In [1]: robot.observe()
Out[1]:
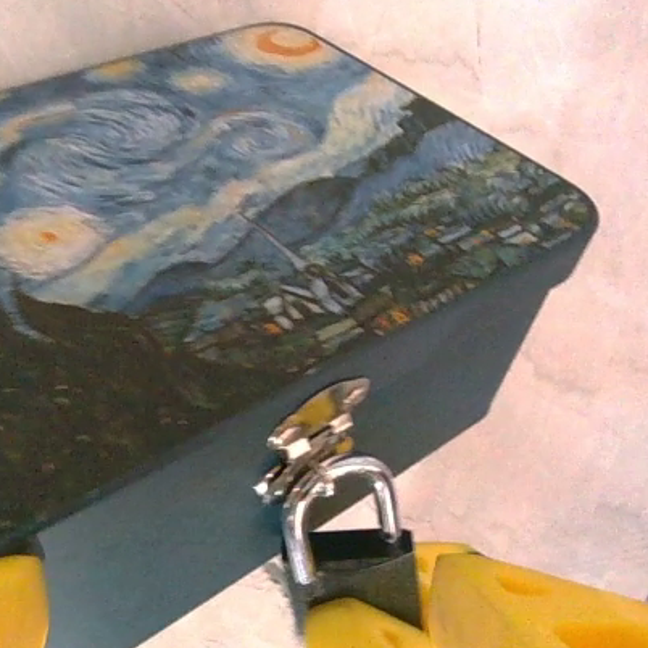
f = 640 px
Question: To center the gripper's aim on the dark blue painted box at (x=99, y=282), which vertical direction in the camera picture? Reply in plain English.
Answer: To face the dark blue painted box at (x=99, y=282) head-on, the arm should shift in its camera frame up.

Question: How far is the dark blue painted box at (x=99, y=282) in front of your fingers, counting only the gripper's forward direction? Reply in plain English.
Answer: Projected onto the approach axis, the distance from the fingertips to the dark blue painted box at (x=99, y=282) comes to 5 cm.

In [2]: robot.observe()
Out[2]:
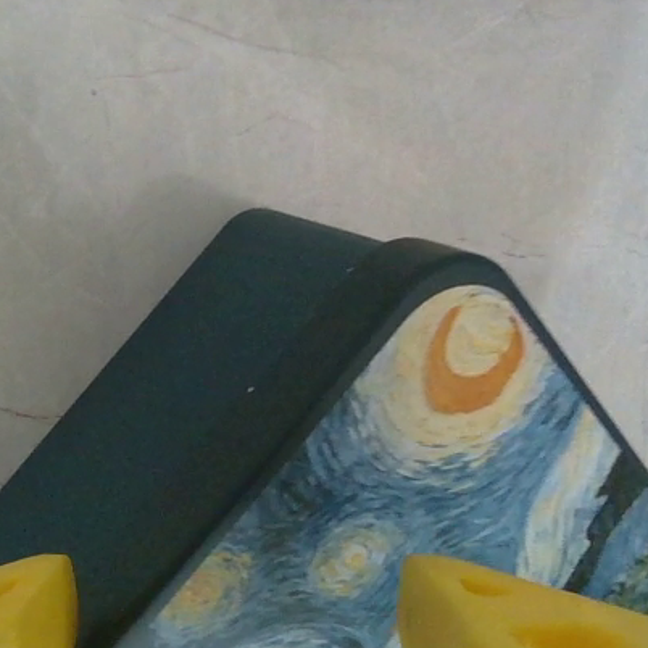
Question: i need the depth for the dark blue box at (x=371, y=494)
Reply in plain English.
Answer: From the look of it, the dark blue box at (x=371, y=494) is 10 cm from the camera.

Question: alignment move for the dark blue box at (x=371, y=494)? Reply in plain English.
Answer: The alignment correction needed for the dark blue box at (x=371, y=494) in the tool frame is 2 cm right and 1 cm up.

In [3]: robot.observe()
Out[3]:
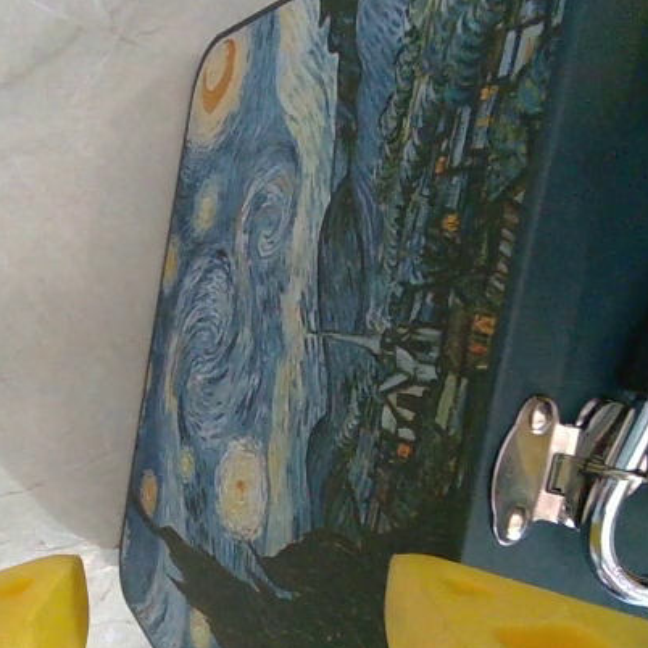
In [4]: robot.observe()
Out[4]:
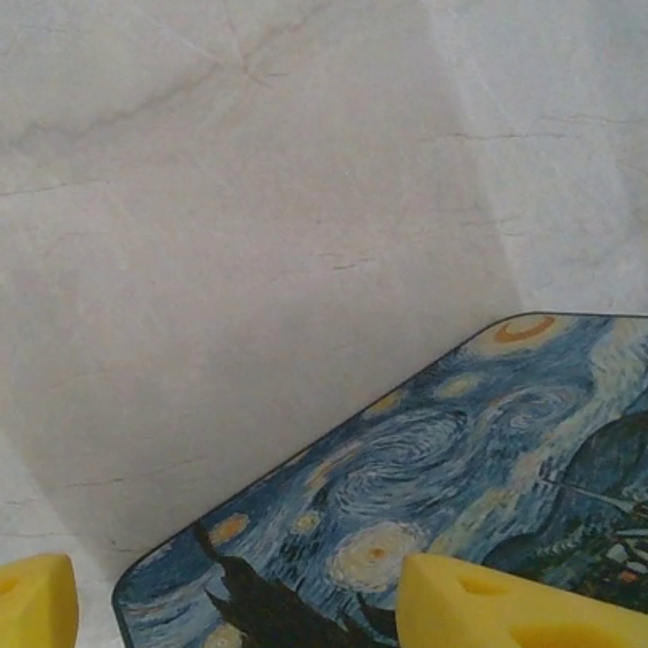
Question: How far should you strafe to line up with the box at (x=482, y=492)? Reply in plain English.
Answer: The lateral move that lines the hand up with the box at (x=482, y=492) is 5 cm right.

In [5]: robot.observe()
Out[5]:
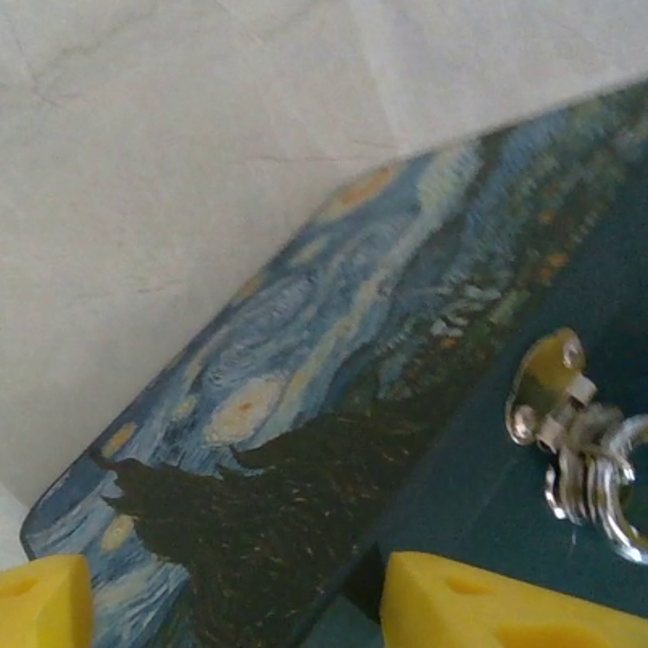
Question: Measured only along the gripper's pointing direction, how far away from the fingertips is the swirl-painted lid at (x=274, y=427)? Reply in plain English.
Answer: The gripper's remaining advance to be level with the swirl-painted lid at (x=274, y=427) is 4 cm.

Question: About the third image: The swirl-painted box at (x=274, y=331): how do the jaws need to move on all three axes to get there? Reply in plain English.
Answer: For the tool tip to get to the swirl-painted box at (x=274, y=331), move it 1 cm right, 2 cm up and 6 cm forward.

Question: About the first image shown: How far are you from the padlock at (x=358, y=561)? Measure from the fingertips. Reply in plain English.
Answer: Distance from the claw tips to the padlock at (x=358, y=561) is estimated at 6 cm.

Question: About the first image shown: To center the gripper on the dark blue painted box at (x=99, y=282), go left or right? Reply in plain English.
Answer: Relative to my fingers, the dark blue painted box at (x=99, y=282) is on my left.

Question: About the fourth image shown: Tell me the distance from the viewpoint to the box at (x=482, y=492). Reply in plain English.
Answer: The box at (x=482, y=492) lies at roughly 13 cm from the camera.

